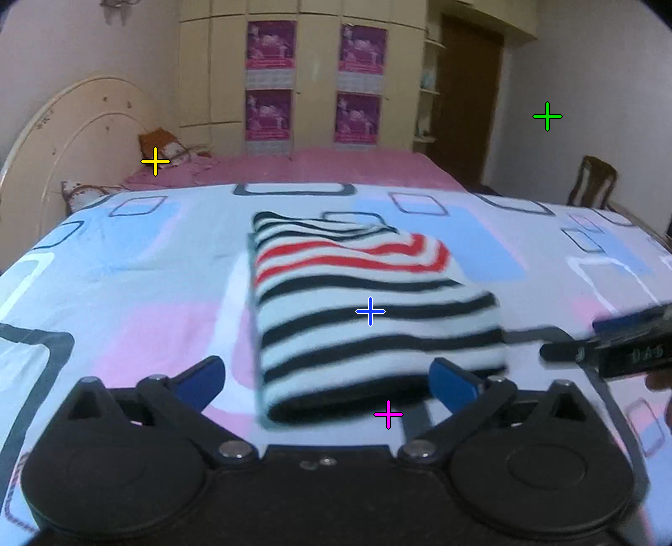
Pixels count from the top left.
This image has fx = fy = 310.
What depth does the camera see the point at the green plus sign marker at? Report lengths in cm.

217.9 cm

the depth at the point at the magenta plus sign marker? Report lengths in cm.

20.8 cm

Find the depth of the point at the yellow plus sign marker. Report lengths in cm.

157.9 cm

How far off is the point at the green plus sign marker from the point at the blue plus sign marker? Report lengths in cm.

333.0 cm

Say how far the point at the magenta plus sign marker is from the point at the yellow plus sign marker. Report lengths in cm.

198.6 cm

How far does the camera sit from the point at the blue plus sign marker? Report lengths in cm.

23.7 cm

